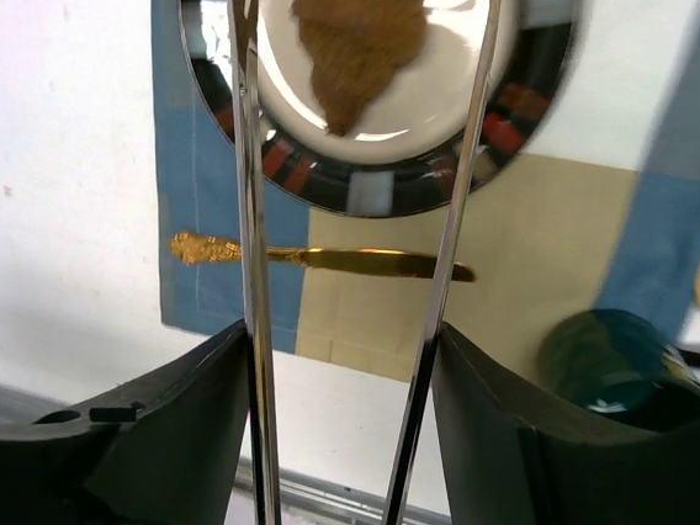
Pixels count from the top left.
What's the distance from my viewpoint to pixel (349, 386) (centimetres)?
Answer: 38.2 centimetres
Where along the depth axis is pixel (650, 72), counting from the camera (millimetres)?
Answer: 258 millimetres
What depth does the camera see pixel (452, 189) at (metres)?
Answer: 0.284 metres
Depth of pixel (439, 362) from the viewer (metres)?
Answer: 0.131 metres
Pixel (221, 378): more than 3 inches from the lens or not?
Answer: yes
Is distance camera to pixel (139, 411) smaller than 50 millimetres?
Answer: no
